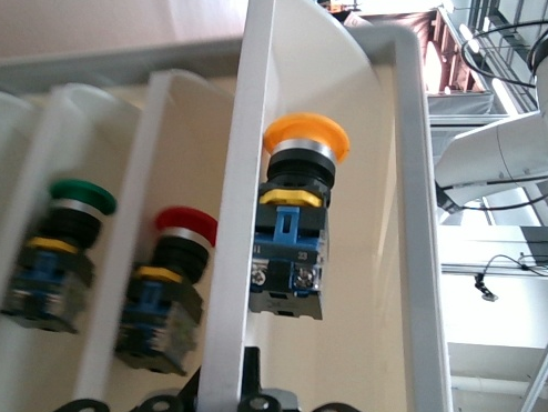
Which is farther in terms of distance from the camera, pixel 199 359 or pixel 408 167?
pixel 199 359

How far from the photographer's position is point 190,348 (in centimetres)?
20.2

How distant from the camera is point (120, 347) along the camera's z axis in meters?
0.183

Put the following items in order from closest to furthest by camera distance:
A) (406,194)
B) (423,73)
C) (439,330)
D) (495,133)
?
1. (439,330)
2. (406,194)
3. (423,73)
4. (495,133)

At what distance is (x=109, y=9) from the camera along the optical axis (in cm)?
44.2

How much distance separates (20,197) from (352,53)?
7.40 inches

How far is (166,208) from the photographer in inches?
8.78

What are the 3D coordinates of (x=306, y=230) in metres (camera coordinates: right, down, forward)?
(0.012, 0.009, 0.161)

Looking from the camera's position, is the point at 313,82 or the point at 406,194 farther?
the point at 313,82

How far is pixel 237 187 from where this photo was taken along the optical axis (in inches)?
6.03

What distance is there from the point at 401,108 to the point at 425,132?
0.017 metres

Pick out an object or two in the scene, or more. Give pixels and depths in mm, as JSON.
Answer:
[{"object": "orange-capped push button", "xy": [291, 221], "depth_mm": 161}]

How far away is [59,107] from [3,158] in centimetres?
6.1

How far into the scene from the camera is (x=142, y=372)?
0.658ft

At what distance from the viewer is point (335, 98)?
0.234m

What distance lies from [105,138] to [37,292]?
111 millimetres

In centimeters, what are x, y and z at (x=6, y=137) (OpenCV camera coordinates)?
(-17.5, -4.5, 27.3)

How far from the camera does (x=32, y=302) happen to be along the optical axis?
0.202m
